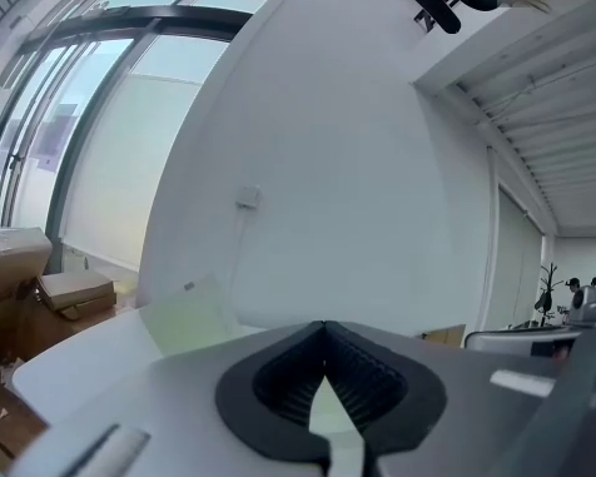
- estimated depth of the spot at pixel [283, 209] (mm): 784
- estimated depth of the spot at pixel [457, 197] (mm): 1028
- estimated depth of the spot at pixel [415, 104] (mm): 953
